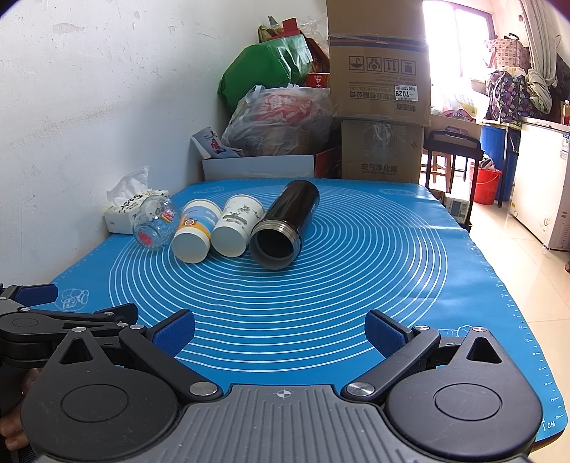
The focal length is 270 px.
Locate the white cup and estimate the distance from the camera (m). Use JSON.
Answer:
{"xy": [237, 228], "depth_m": 0.338}

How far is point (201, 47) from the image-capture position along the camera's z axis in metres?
0.679

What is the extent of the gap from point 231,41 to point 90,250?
0.999m

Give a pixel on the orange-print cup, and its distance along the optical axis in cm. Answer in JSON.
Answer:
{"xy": [196, 233], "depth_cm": 33.1}

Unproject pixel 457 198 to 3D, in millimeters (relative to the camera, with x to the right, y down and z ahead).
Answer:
(539, -160, 697)

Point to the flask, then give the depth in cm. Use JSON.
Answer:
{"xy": [285, 224], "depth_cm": 30.2}

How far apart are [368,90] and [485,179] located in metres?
1.887

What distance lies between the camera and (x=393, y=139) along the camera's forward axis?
2.130ft

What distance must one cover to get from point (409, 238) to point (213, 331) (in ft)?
1.015

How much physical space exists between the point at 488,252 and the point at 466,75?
2017mm

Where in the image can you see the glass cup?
(155,222)

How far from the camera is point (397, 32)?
0.431 metres

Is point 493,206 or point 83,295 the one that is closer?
point 83,295

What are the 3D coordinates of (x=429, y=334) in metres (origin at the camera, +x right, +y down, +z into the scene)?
(0.051, 0.030, 0.082)

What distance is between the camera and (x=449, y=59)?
1904mm

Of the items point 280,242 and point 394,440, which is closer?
point 394,440

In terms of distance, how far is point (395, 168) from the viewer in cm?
68.6

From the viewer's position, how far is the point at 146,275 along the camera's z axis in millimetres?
330

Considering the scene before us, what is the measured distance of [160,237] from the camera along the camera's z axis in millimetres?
372

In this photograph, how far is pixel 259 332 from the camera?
23.6 centimetres
